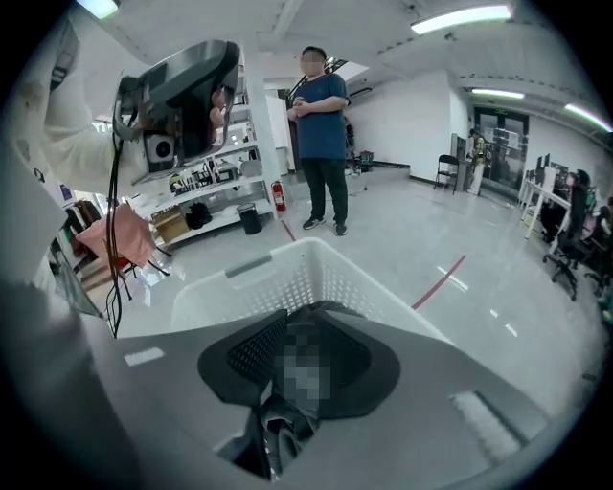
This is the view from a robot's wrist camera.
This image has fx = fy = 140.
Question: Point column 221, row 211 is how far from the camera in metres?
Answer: 2.10

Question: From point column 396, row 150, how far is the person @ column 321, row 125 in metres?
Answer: 3.81

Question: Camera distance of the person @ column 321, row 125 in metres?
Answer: 0.97

